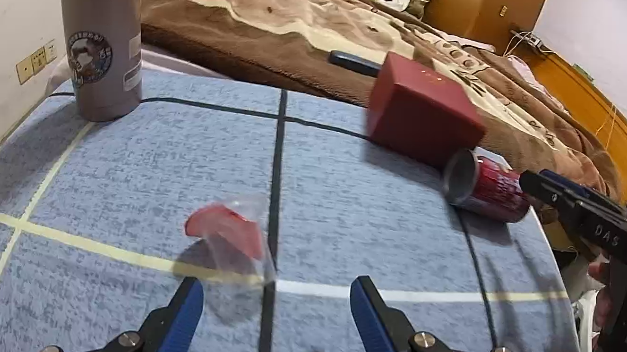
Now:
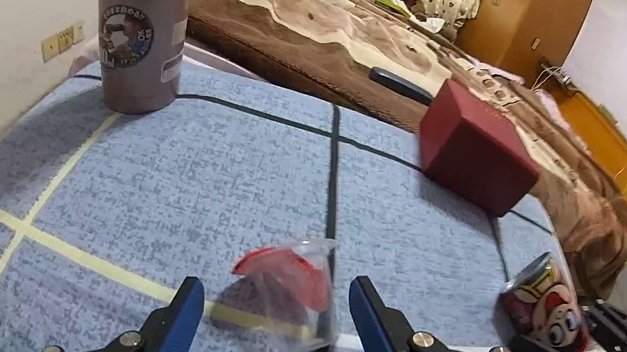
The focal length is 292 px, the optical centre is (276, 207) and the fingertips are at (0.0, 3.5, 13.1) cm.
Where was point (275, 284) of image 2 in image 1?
[219, 238]
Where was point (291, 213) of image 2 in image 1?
[239, 186]
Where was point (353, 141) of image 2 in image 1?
[299, 119]
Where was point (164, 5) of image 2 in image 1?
[118, 27]
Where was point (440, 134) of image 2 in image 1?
[381, 102]
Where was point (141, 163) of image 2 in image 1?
[112, 160]
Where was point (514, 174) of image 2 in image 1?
[458, 132]
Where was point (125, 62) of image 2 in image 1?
[92, 78]
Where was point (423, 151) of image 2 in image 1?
[369, 121]
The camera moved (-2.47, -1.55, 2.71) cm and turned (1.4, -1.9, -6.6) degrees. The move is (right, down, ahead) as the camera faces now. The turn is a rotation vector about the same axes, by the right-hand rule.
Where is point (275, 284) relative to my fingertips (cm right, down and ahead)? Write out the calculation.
Match in image 1: (219, 238)
Lens distortion: small
With the camera's turn undone = (219, 238) rotated by (-1.4, 1.9, 6.6) degrees = (225, 239)
Disparity in x = 225 - 275 = -50 px
Pixels from centre = 225 - 276 = -51 px
Depth = (focal length × move right - pixels from centre × move ahead) / disparity = (292 × (-2.47) - (-51) × 2.71) / (-50) = (-721.24 - (-138.21)) / (-50) = -583.03 / (-50) = 11.7 cm
Right of the camera = (x - centre x) × depth / focal length = (275 - 276) × 11.7 / 292 = 0.0 cm
Down from the camera = (y - centre y) × depth / focal length = (284 - 207) × 11.7 / 292 = 3.1 cm
Offset = (right, down, depth) - fingertips = (0.0, 3.1, 11.7) - (0.0, 3.5, 13.1) = (0.0, -0.4, -1.4) cm
Between the fingers? yes
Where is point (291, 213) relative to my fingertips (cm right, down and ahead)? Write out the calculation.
Match in image 1: (239, 186)
Lens distortion: small
With the camera's turn undone = (239, 186) rotated by (-1.4, 1.9, 6.6) degrees = (251, 190)
Disparity in x = 251 - 291 = -40 px
Pixels from centre = 251 - 276 = -25 px
Depth = (focal length × move right - pixels from centre × move ahead) / disparity = (292 × (-2.47) - (-25) × 2.71) / (-40) = (-721.24 - (-67.75)) / (-40) = -653.49 / (-40) = 16.3 cm
Right of the camera = (x - centre x) × depth / focal length = (291 - 276) × 16.3 / 292 = 0.8 cm
Down from the camera = (y - centre y) × depth / focal length = (213 - 207) × 16.3 / 292 = 0.3 cm
Offset = (right, down, depth) - fingertips = (0.8, 0.3, 16.3) - (0.0, 3.5, 13.1) = (0.8, -3.2, 3.2) cm
Between the fingers? no
